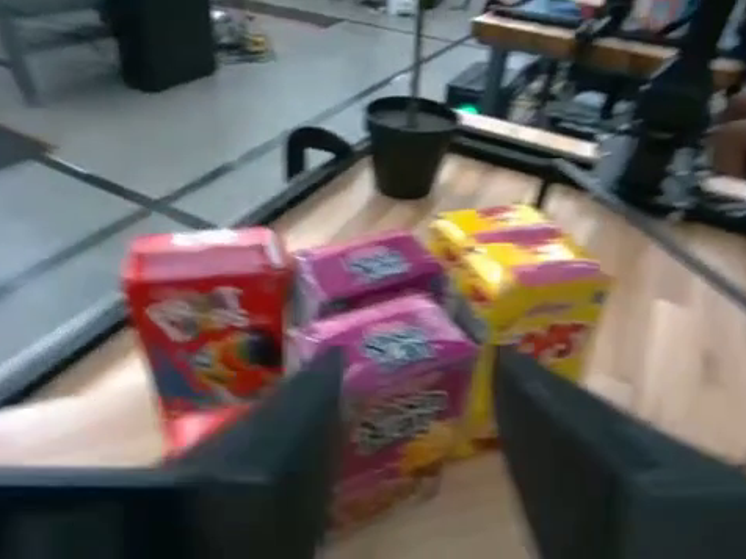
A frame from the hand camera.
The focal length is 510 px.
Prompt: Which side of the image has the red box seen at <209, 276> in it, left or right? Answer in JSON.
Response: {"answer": "left"}

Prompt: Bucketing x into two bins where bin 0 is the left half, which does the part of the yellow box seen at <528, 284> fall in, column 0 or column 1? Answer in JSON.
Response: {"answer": "column 1"}

